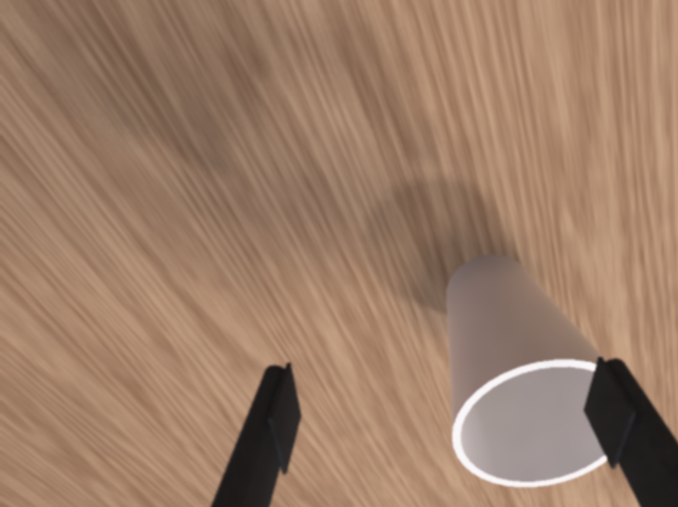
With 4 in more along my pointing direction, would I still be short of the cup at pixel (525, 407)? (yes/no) no
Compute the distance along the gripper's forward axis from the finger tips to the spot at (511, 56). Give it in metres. 0.135 m
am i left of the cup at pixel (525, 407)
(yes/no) yes
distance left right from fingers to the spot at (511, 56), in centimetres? right 4.0 cm
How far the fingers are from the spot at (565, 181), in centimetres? 16.0 cm
